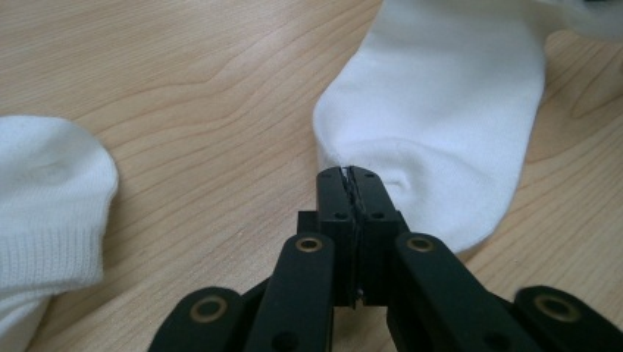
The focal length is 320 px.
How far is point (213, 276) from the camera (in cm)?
10.2
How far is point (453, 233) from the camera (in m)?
0.092
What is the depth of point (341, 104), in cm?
12.7
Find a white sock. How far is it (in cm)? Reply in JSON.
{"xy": [425, 113], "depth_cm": 12.7}
